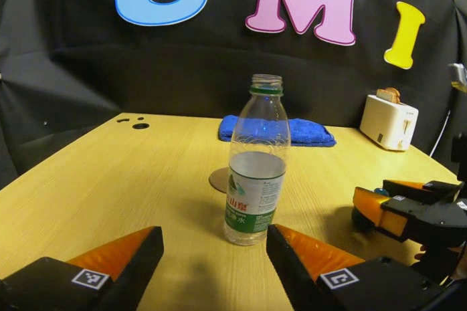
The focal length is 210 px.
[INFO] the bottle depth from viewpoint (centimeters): 18.2
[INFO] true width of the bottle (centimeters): 5.5
